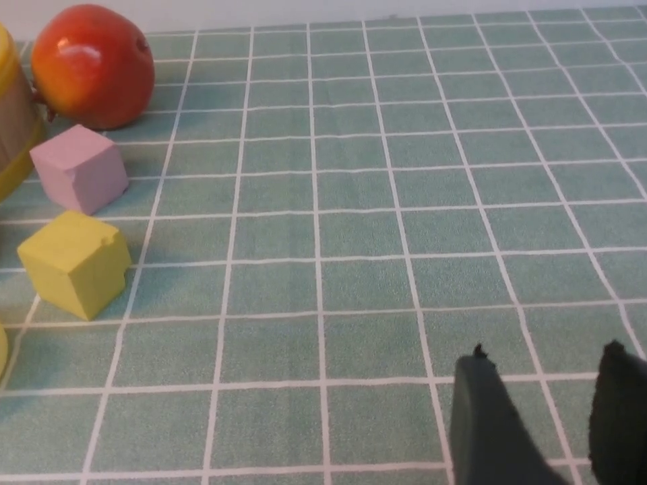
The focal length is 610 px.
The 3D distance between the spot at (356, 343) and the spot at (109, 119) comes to 232 mm.
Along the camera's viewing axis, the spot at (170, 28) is 537 mm out.
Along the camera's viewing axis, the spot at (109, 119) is 398 mm out.
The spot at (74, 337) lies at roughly 286 mm from the camera.
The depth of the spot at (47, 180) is 348 mm.
